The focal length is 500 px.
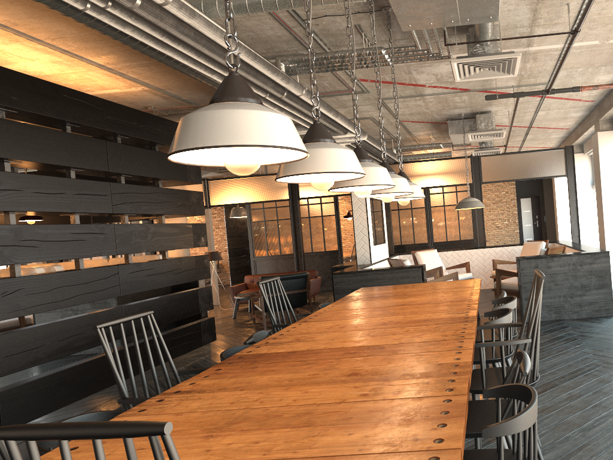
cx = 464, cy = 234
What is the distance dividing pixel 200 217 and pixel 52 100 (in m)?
12.7

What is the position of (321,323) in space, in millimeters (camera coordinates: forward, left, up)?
(3016, 866, -537)

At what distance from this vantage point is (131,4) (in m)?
2.80

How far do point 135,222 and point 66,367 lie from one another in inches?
314

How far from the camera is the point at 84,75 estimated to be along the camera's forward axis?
4.95 metres

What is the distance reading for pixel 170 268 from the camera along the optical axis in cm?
538

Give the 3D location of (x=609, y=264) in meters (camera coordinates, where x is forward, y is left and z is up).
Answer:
(6.27, -1.82, -0.37)

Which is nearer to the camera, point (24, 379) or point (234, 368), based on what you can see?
point (234, 368)

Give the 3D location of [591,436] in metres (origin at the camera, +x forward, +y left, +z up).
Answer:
(2.95, -0.75, -1.20)

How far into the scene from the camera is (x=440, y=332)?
2493 millimetres

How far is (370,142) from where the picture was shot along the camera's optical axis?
781 cm

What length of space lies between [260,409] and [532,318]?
1.39m

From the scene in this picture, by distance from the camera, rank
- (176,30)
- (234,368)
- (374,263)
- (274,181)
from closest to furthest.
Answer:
(234,368) < (176,30) < (374,263) < (274,181)

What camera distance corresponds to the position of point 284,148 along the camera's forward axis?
129 cm

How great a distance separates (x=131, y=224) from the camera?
190 inches

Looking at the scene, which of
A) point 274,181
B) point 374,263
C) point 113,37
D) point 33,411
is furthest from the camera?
point 274,181

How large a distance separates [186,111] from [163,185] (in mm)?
1227

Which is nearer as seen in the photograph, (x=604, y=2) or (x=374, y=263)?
(x=604, y=2)

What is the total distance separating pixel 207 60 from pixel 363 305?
225cm

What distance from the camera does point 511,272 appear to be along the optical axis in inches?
276

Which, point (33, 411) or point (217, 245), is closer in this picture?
point (33, 411)

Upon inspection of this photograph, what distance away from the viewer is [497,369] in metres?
2.87

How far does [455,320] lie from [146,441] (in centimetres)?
163
